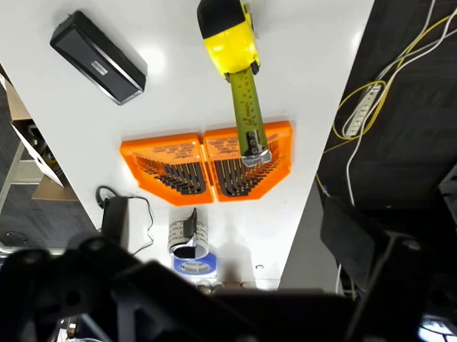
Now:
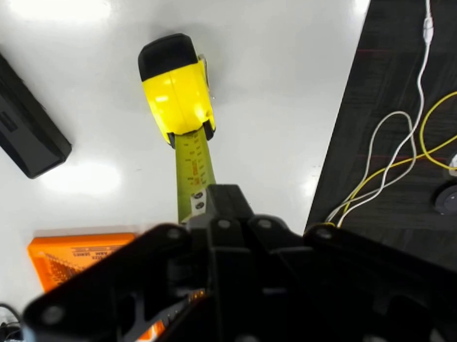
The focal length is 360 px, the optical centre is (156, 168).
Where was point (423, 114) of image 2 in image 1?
out of view
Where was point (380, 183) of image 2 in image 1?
[441, 34]
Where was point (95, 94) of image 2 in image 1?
[161, 36]
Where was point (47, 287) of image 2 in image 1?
[136, 174]
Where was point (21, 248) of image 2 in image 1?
[114, 150]
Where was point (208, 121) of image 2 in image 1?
[254, 61]
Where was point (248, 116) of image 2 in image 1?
[287, 39]
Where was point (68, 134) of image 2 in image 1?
[141, 68]
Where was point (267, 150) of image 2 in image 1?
[303, 63]
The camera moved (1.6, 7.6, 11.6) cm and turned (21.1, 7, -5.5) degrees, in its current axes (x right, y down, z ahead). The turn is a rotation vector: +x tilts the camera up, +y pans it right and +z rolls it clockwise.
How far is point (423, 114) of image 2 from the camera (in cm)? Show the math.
Same point in image 1: out of view, so can't triangulate
Depth ≈ 138.0 cm
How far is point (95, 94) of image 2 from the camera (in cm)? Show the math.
Same point in image 1: (161, 36)
Lens distortion: small
Without the rotation = (161, 36) rotated by (-21.1, -7, 5.5) degrees = (123, 173)
Disparity in y = 173 - 94 = 79 px
Pixels from centre = 173 - 168 = 5 px
Depth = (focal length * move down - pixels from centre * move ahead) / disparity = (360 * 7.6 - 5 * 11.6) / 79 = (2736 - 58) / 79 = 2678 / 79 = 33.9 cm
